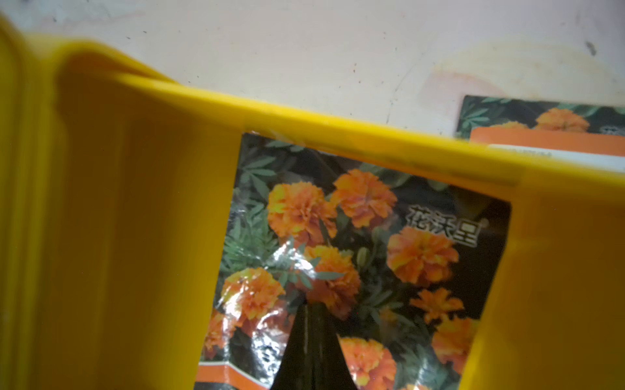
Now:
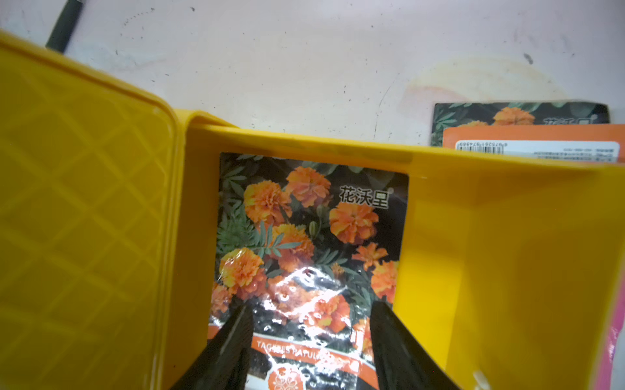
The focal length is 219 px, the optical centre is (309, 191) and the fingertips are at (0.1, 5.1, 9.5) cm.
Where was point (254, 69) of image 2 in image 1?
[246, 33]
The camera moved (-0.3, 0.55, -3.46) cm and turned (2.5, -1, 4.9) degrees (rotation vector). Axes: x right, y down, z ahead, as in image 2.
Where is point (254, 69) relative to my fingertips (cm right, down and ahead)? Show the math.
Match in image 1: (246, 33)
Lens distortion: small
With the camera's turn undone = (246, 33) rotated by (-2.5, 1, -4.9) degrees = (239, 53)
Shift in y = 53 − 69 = -16 px
Pixels from centre = 53 − 191 = -138 px
Depth = (focal length × move down − pixels from centre × move ahead) ÷ shift = (219 × 0.55 − (-138) × (-3.46)) ÷ (-16) = (120.45 − 477.48) ÷ (-16) = -357.03 ÷ (-16) = 22.3 cm
Right of the camera ≈ -5.7 cm
Down from the camera ≈ -11.6 cm
Offset = (right, down, depth) − fingertips = (-5.7, -11.6, 22.3) − (0.1, 5.1, 9.5) = (-5.8, -16.7, 12.8) cm
Between the fingers? no
